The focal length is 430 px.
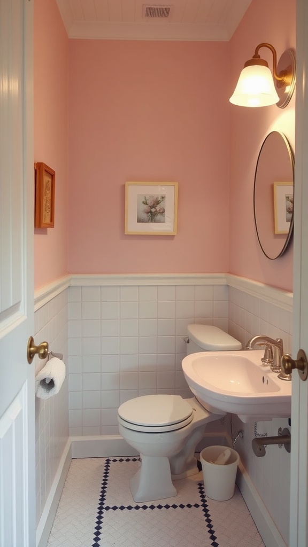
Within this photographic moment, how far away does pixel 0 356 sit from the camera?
2.95ft

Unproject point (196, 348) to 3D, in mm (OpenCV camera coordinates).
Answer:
(248, 439, 2486)

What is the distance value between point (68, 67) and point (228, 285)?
5.51 feet

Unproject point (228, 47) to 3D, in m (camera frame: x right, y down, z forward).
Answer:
(0.47, -1.42, 2.67)

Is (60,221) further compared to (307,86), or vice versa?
(60,221)

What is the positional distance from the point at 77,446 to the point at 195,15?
107 inches

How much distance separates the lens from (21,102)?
1.08 m

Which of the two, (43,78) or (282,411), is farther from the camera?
(43,78)

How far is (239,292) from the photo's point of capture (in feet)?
8.24

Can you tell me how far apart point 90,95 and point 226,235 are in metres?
1.23

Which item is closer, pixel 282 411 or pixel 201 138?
pixel 282 411

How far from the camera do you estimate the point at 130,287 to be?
2.70 m

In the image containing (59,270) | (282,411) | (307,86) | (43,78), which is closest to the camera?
(307,86)

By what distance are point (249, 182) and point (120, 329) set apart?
1194mm

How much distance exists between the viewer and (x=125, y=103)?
2.66 m

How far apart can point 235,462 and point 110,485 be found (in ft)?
2.35

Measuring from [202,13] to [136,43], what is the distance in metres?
0.43

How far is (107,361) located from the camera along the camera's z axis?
8.90 ft

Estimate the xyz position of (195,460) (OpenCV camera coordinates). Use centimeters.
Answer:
(25, 113, 256)

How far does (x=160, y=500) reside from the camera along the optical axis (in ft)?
7.30

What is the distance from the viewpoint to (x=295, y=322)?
108 centimetres

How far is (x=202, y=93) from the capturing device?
2.69 m

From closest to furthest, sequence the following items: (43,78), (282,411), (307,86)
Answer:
(307,86) → (282,411) → (43,78)
